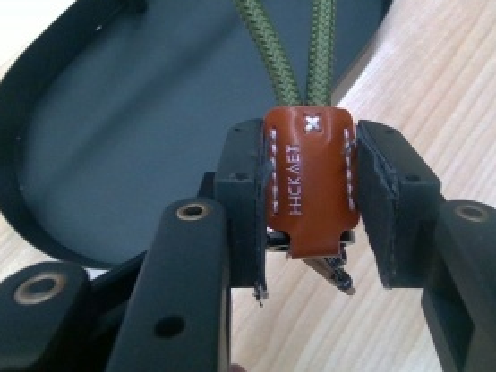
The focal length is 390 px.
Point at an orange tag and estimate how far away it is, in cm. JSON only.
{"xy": [308, 129], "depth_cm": 9.7}
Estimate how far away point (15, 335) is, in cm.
5.0
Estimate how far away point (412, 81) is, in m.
0.268
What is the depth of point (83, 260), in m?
0.222
